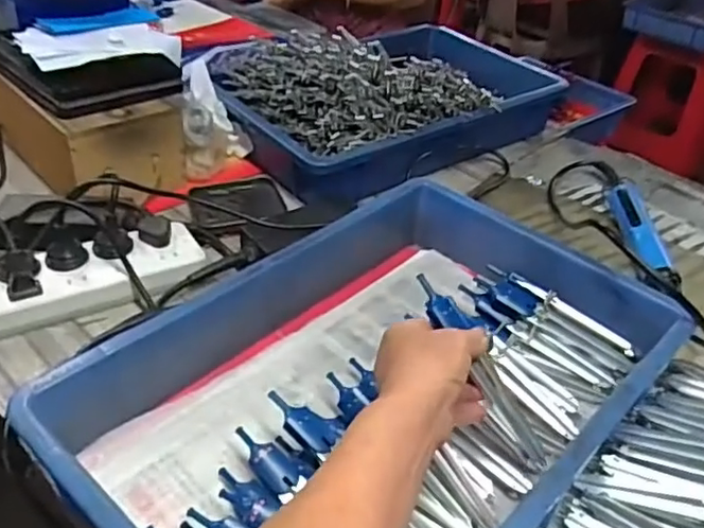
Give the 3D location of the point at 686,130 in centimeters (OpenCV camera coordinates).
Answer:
(112.4, -44.7, 217.8)

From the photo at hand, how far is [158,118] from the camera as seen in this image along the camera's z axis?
2.375 ft

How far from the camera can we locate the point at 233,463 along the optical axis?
1.544 feet

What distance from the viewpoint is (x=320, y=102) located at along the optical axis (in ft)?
2.61

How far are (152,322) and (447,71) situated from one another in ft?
1.68

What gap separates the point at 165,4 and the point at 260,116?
67.7 centimetres

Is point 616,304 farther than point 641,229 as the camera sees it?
No

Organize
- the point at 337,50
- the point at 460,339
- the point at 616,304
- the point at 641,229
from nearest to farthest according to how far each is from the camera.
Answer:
the point at 460,339 → the point at 616,304 → the point at 641,229 → the point at 337,50

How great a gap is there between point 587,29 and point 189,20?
5.391 feet

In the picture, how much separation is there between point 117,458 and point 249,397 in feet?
0.35

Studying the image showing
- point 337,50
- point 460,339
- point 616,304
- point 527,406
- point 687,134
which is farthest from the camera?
point 687,134

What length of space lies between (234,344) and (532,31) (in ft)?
6.42

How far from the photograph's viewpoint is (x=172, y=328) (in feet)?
1.60

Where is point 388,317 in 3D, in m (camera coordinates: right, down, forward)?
(0.034, 0.050, 0.610)

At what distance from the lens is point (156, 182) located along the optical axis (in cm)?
74.7

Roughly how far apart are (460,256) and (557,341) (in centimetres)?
14.4

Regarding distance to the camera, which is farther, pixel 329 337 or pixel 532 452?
pixel 329 337

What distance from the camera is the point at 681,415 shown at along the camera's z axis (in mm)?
509

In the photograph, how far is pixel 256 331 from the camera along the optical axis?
0.56 metres

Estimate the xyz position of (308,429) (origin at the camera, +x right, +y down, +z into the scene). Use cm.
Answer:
(-3.0, 11.4, 44.5)

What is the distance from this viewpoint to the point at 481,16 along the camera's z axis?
230.0cm

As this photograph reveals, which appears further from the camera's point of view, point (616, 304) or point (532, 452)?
point (616, 304)

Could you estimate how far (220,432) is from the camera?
48.7 cm
